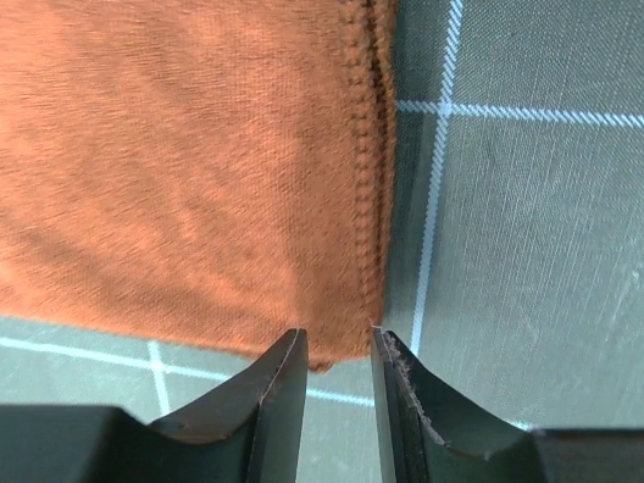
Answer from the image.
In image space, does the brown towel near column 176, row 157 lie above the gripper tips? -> Yes.
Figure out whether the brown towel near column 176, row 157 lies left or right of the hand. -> Left.
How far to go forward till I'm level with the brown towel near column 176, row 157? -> 3.4 cm.
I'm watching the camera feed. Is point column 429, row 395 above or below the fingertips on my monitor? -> Below.
